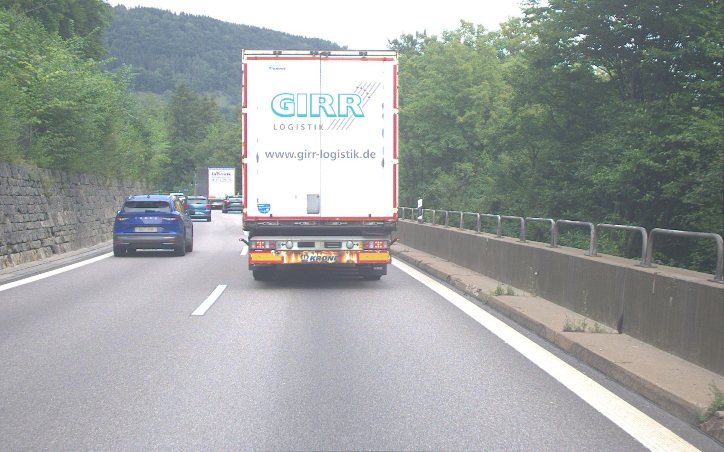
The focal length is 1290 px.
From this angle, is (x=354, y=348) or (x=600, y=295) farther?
(x=600, y=295)

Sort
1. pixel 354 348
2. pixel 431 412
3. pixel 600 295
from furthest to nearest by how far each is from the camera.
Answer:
pixel 600 295 > pixel 354 348 > pixel 431 412

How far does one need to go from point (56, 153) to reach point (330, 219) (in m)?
15.5

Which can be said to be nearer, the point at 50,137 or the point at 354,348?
the point at 354,348

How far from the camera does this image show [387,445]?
8097 millimetres

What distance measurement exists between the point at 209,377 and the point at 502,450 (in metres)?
3.78

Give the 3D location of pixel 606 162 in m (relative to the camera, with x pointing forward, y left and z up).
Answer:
(36.09, -6.90, 1.62)

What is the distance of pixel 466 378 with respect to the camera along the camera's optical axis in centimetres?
1122

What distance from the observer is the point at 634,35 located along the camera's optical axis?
35813 millimetres

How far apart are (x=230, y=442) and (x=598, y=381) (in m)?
3.99

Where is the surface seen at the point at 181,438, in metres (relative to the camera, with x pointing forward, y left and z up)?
(8.24, 1.13, -1.38)

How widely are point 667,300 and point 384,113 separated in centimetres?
892

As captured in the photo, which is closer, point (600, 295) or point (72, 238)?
point (600, 295)

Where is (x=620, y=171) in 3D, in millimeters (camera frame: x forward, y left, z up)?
(31928, -6437, 1225)

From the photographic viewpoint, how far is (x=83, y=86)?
113 feet

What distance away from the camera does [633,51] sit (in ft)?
107

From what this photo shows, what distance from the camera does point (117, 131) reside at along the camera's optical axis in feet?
148

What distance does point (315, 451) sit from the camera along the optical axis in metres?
7.91

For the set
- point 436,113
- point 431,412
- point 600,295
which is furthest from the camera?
point 436,113

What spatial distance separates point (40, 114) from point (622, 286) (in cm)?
2303

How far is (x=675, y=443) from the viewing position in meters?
8.26

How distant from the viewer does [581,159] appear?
3962cm

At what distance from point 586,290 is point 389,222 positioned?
5.29m
